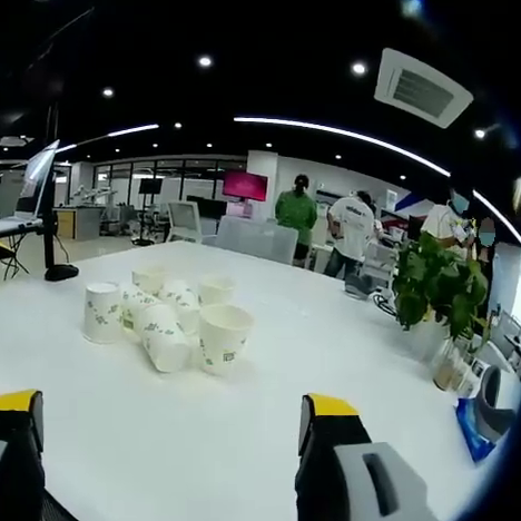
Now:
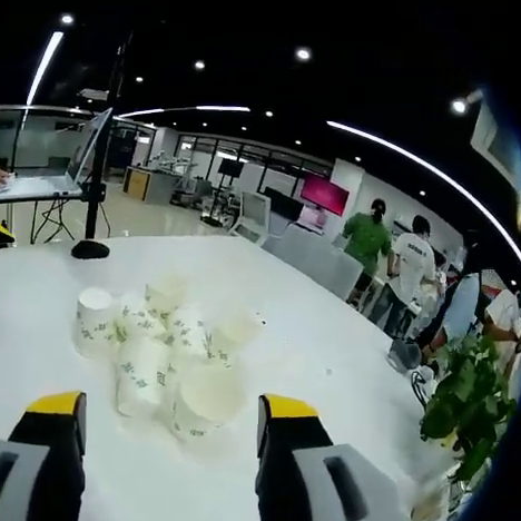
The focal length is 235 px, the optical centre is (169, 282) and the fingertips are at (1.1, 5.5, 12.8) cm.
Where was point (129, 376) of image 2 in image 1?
[156, 332]
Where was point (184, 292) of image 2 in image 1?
[162, 275]
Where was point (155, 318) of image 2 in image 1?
[151, 295]
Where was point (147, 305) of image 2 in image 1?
[139, 288]
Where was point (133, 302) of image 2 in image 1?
[128, 288]
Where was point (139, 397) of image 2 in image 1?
[172, 343]
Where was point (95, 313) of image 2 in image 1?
[106, 296]
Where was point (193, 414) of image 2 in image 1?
[222, 332]
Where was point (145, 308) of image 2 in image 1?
[140, 290]
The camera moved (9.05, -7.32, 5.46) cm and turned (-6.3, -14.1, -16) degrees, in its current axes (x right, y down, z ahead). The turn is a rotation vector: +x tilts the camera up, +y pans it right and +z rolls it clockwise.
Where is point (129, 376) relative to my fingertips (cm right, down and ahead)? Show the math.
Match in image 1: (156, 332)
Lens distortion: small
With the camera's turn undone = (156, 332) rotated by (6.3, 14.1, 16) degrees = (204, 309)
Disparity in x = 204 − 129 = 75 px
Pixels from centre = 204 − 169 = 35 px
Depth = (focal length × move right − pixels from centre × move ahead) ÷ disparity = (235 × 9.05 − 35 × 5.46) ÷ 75 = (2126.75 − 191.1) ÷ 75 = 1935.65 ÷ 75 = 25.8 cm
Right of the camera ≈ -4.7 cm
Down from the camera ≈ 11.2 cm
From the fingertips = (right, down, depth) − fingertips = (-4.7, 11.2, 25.8) − (1.1, 5.5, 12.8) = (-5.8, 5.7, 13.0) cm
Would closing now pinch that exact spot? no
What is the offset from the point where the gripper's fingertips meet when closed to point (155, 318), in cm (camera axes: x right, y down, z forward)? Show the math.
Match in image 1: (151, 295)
Lens distortion: small
With the camera's turn undone = (151, 295) rotated by (6.3, 14.1, 16) degrees = (209, 272)
Disparity in x = 209 − 155 = 54 px
Pixels from centre = 209 − 169 = 40 px
Depth = (focal length × move right − pixels from centre × move ahead) ÷ disparity = (235 × 9.05 − 40 × 5.46) ÷ 54 = (2126.75 − 218.4) ÷ 54 = 1908.35 ÷ 54 = 35.3 cm
Right of the camera ≈ -2.2 cm
Down from the camera ≈ 5.6 cm
From the fingertips = (right, down, depth) − fingertips = (-2.2, 5.6, 35.3) − (1.1, 5.5, 12.8) = (-3.3, 0.1, 22.5) cm
Would closing now pinch that exact spot? no
